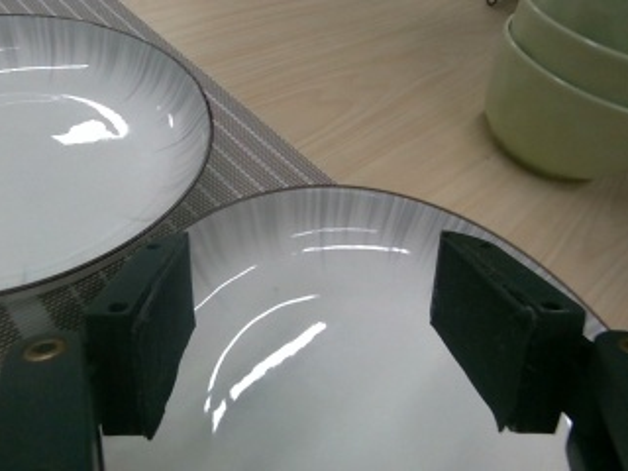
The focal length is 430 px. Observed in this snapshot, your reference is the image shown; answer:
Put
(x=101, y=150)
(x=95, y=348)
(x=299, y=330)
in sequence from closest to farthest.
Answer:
(x=95, y=348) < (x=299, y=330) < (x=101, y=150)

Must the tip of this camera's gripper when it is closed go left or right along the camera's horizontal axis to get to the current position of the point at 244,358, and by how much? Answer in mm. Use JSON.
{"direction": "left", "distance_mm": 24}

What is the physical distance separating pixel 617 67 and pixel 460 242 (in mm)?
176

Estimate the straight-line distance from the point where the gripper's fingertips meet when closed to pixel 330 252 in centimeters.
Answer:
6.5

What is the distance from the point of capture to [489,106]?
280 millimetres

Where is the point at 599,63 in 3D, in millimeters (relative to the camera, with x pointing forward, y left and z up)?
(210, -132, 80)

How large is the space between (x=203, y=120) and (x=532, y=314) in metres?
0.170

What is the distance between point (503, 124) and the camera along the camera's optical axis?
0.271 metres

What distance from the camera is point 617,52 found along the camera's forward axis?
205 millimetres

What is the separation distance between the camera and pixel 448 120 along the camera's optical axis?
0.302 m

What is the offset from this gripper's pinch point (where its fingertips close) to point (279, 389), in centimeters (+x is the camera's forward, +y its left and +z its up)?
(3.7, 1.1, -4.8)

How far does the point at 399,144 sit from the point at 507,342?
213mm

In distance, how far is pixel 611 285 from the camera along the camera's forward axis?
0.234 m

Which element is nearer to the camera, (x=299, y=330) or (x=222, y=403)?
(x=222, y=403)

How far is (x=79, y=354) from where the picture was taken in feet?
0.187

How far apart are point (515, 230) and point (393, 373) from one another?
0.126 metres

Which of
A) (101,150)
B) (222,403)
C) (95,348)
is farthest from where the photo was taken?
(101,150)

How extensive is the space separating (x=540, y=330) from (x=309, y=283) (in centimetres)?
11.0

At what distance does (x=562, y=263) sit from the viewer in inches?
9.31

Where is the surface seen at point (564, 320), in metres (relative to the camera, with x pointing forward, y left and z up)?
(0.069, -0.038, -0.013)

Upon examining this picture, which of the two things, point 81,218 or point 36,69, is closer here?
point 81,218

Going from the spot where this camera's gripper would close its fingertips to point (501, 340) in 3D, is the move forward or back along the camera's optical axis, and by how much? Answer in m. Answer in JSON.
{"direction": "back", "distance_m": 0.037}

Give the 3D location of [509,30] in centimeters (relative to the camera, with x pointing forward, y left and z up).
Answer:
(25.3, -11.0, 11.7)

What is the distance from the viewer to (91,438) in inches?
1.78

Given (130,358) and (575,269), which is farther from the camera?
(575,269)

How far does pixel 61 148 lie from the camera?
20.9cm

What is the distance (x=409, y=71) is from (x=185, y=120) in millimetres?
197
